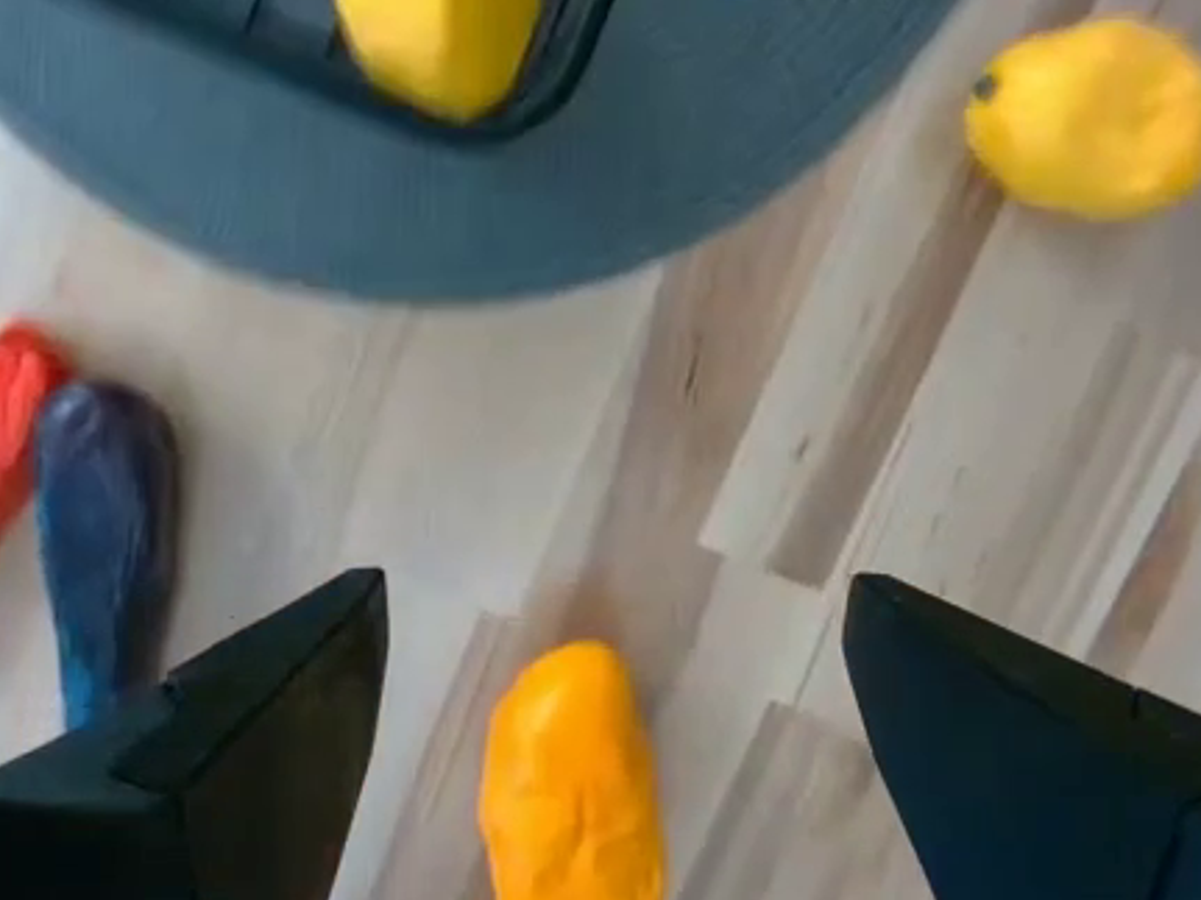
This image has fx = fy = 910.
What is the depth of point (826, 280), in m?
0.278
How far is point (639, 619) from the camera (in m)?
0.295
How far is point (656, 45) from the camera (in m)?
0.268
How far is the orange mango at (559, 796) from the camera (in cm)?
26.9
